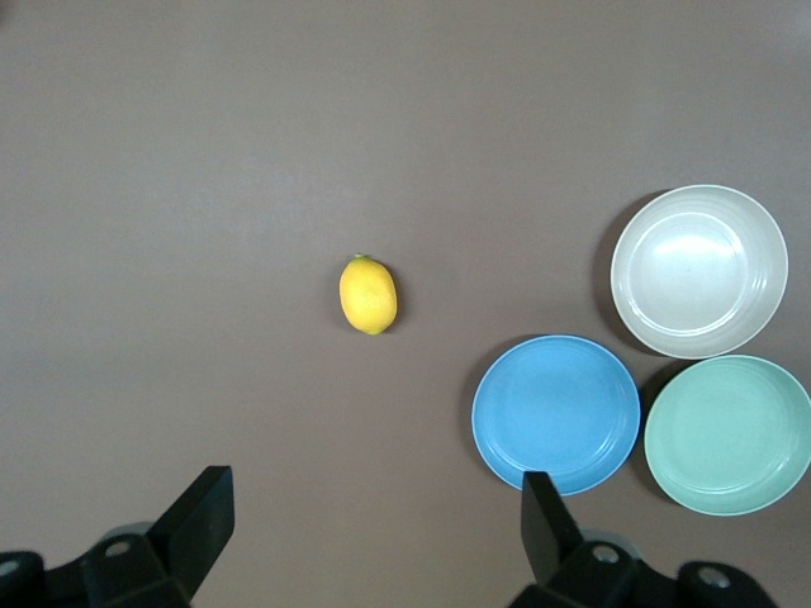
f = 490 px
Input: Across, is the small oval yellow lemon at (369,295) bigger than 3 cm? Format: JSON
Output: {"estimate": true}
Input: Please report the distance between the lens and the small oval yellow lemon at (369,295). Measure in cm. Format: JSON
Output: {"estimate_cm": 52.9}
